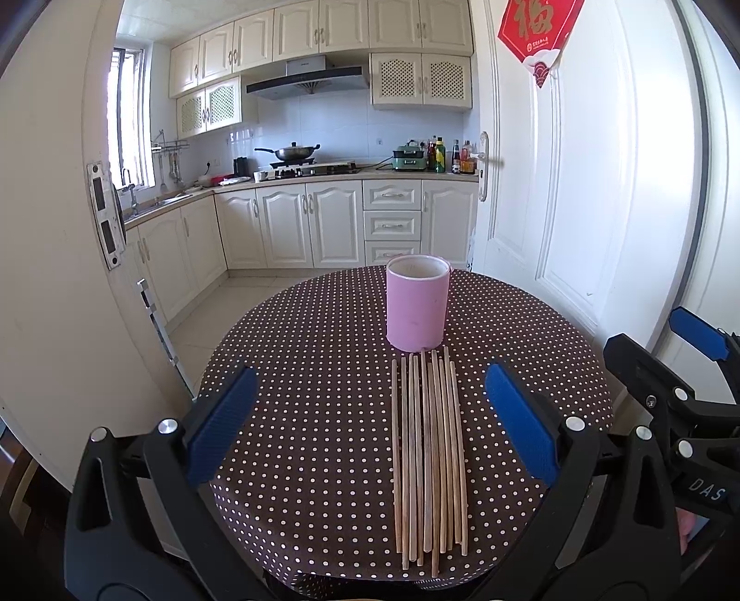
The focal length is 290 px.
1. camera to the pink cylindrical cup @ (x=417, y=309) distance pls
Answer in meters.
0.346 m
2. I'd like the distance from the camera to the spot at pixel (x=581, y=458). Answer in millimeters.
49 mm
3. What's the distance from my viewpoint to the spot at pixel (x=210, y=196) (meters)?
1.876 m
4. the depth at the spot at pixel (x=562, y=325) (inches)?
15.7 in
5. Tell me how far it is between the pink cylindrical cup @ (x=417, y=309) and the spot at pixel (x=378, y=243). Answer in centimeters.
172.1 cm
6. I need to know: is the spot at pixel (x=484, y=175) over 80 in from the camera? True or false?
false
